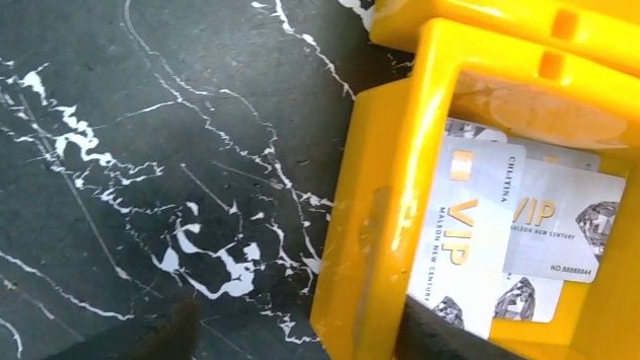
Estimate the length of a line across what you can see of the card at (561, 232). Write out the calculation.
Real size ≈ 5.3 cm
Opposite edges: (552, 278), (575, 170)
Size in pixels = √((575 − 552)² + (278 − 170)²) = 110 px
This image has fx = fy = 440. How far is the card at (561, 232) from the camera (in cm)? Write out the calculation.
Depth = focal length × real size / size in pixels = 440 × 5.3 / 110 = 21.2 cm
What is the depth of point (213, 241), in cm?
18.2
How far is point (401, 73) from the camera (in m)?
0.18
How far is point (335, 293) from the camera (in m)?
0.17
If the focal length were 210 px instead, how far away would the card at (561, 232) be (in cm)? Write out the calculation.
Depth = focal length × real size / size in pixels = 210 × 5.3 / 110 = 10.1 cm
